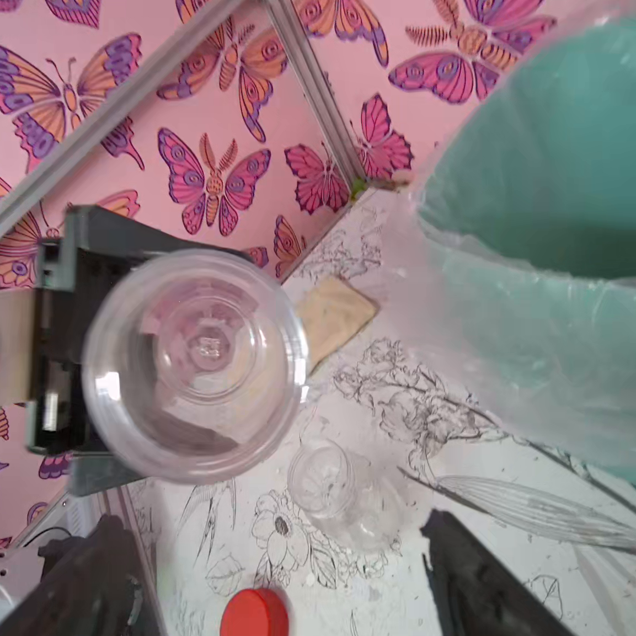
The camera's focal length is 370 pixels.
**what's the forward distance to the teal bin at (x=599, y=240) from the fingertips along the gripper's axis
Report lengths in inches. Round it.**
12 inches

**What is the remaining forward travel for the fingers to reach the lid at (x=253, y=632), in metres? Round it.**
0.15 metres

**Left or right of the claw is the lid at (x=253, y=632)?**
left

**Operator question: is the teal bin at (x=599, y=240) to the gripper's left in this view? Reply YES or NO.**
NO

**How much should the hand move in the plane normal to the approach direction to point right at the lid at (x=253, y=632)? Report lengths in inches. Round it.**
1 inch left / 14 inches down

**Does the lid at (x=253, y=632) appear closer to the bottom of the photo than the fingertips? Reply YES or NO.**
YES

